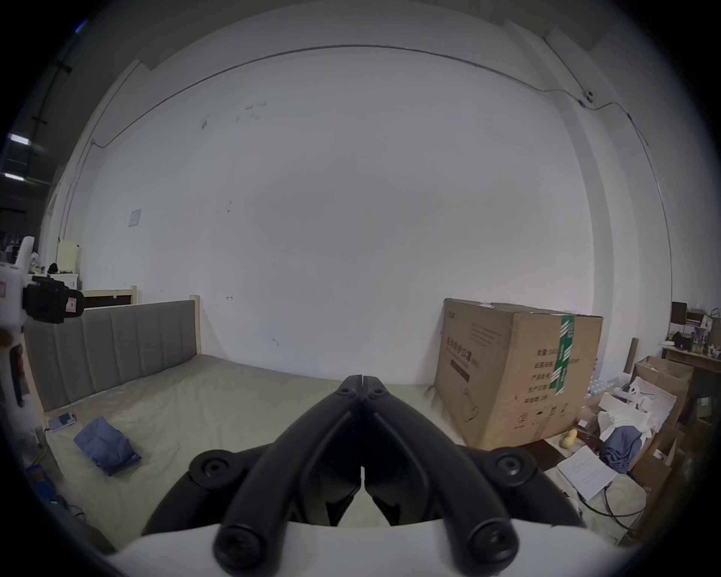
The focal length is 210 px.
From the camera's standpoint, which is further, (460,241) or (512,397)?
(460,241)

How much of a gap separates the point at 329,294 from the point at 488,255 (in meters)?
0.94

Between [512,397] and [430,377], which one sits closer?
[512,397]

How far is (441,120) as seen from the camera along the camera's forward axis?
3.536 feet

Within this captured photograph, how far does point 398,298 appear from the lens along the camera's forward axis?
1.12 metres

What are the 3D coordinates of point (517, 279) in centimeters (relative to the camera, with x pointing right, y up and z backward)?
(97.3, 5.8, -109.0)

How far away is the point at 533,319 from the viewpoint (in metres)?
0.49

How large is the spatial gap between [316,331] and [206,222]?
41.12 inches

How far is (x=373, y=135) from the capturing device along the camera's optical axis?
3.621ft

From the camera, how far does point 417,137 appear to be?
1092 millimetres

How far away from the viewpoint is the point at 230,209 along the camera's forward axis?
1.15 meters

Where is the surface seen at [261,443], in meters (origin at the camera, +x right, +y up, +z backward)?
(-0.315, -0.492, -0.517)

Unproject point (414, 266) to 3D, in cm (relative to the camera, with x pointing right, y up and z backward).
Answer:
(29.1, 12.0, -111.8)

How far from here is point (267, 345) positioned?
1.15 meters

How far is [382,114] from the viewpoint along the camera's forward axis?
3.598 ft

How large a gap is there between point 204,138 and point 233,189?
2.356 ft

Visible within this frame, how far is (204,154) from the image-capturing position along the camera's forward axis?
3.761ft

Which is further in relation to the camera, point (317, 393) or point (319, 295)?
point (319, 295)

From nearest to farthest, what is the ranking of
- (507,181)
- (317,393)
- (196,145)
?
(317,393)
(507,181)
(196,145)

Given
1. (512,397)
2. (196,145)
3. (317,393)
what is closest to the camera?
(512,397)

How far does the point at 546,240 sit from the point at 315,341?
64.48 inches

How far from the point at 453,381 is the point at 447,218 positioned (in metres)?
0.86

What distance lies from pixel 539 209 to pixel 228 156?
2.21 metres
